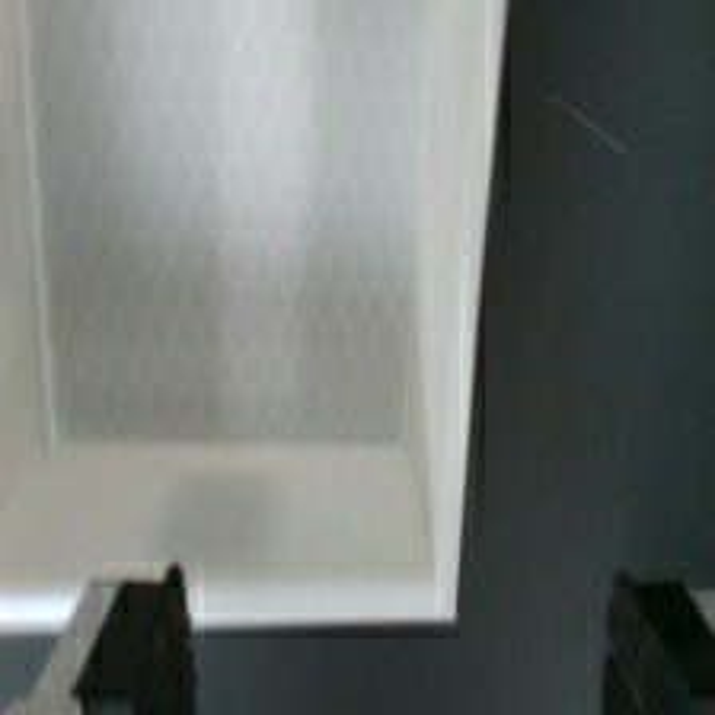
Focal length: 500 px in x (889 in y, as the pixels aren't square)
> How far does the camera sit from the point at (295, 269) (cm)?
13.3 cm.
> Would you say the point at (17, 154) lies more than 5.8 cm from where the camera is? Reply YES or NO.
YES
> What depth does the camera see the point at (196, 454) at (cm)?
Roughly 13.5 cm from the viewpoint.
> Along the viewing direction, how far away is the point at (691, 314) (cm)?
The camera is 14.8 cm from the point at (691, 314).
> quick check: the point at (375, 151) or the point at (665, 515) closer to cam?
Looks like the point at (375, 151).
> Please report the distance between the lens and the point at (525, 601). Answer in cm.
16.1 cm or so.
